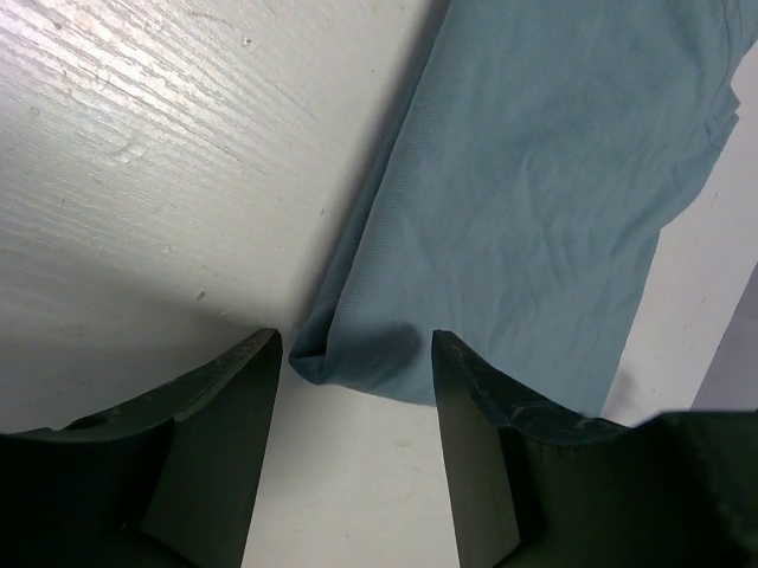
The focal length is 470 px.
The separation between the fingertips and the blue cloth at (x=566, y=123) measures 0.123 m.
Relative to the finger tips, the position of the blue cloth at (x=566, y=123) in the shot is higher.
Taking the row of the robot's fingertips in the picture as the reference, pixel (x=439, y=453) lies below it.
